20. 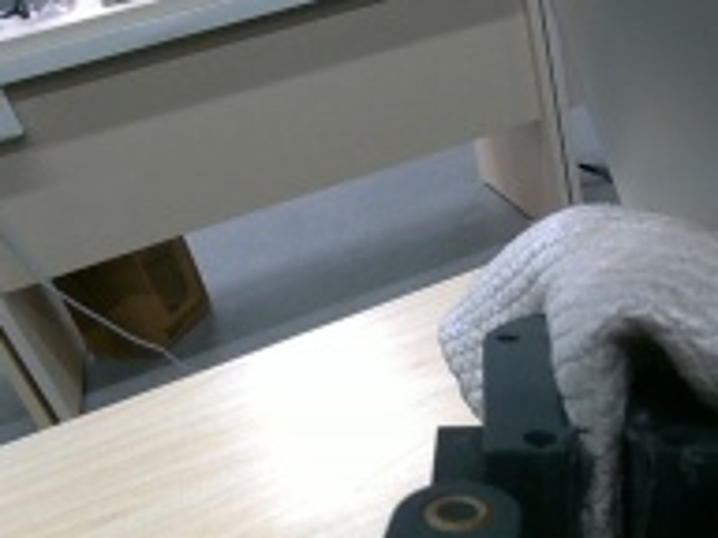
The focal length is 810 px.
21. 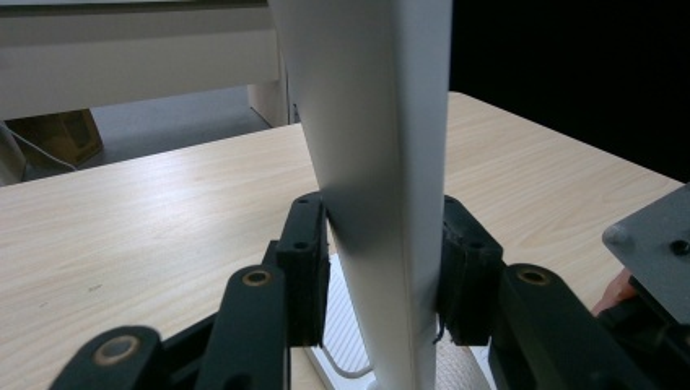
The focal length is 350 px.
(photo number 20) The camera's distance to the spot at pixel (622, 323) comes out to 8 centimetres.
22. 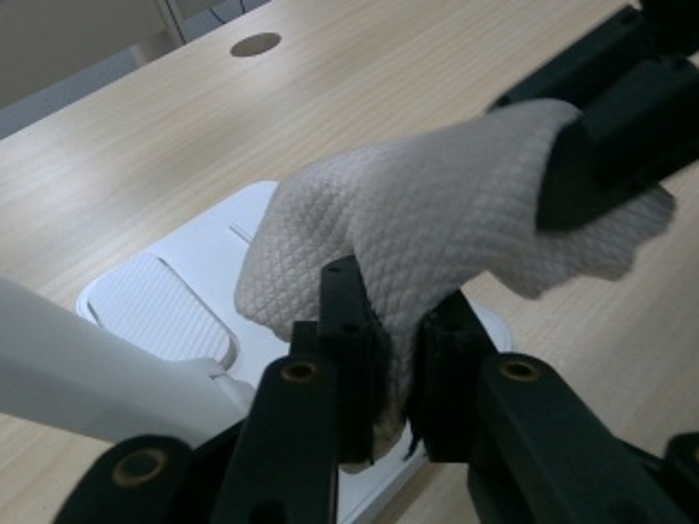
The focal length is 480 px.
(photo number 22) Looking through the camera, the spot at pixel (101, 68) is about 215 centimetres away.
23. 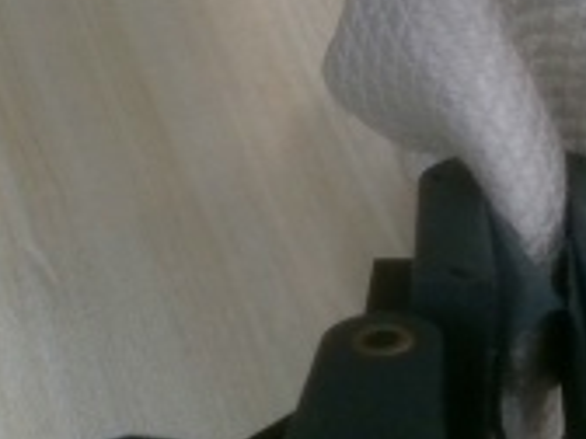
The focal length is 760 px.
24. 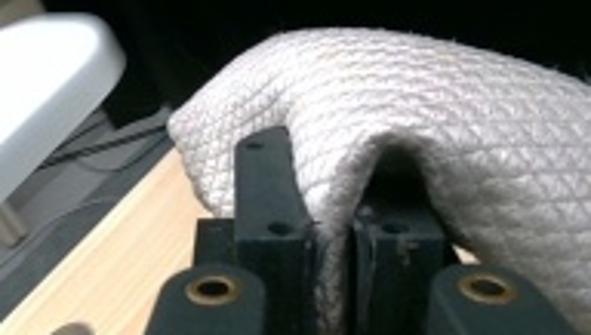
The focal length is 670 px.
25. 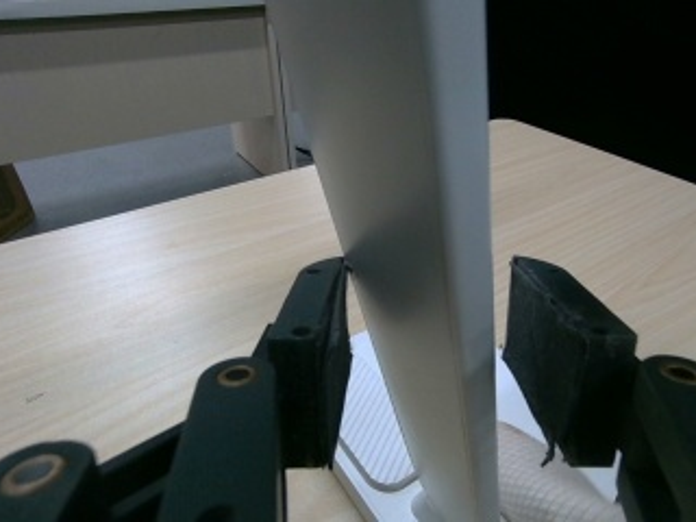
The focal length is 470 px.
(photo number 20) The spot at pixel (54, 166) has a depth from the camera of 162 centimetres.
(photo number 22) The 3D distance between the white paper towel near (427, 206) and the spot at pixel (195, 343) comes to 14 centimetres.
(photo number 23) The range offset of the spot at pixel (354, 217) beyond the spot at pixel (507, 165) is 6 centimetres.
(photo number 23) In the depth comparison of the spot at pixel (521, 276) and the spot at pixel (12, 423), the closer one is the spot at pixel (521, 276).
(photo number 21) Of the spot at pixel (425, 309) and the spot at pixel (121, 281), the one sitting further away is the spot at pixel (121, 281).
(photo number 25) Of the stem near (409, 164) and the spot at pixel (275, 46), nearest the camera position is the stem near (409, 164).
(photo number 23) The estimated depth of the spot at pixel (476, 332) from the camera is 7 centimetres.
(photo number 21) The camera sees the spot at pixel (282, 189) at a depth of 39 centimetres.
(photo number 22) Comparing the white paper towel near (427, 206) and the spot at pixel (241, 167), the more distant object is the spot at pixel (241, 167).
